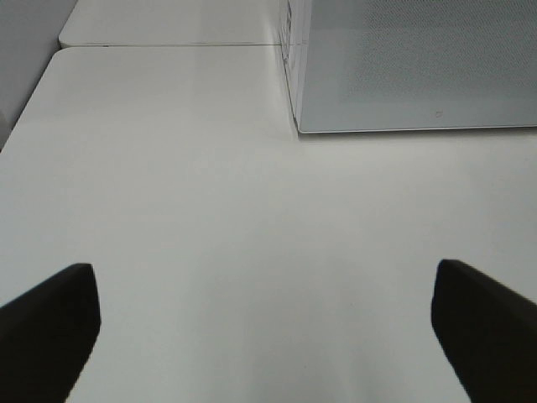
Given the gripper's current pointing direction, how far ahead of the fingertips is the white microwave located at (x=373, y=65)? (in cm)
34.3 centimeters
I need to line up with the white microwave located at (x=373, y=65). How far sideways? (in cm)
right 11.5 centimeters
